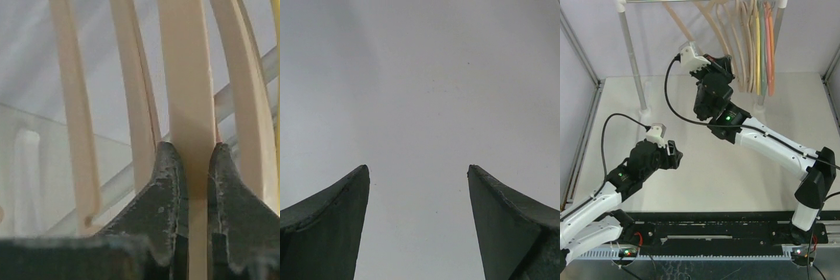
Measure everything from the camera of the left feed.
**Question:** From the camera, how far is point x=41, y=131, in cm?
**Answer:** 72.4 centimetres, roughly.

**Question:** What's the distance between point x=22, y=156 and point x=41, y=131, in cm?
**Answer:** ~7.5 centimetres

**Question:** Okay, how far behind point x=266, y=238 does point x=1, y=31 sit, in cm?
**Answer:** 56.3 centimetres.

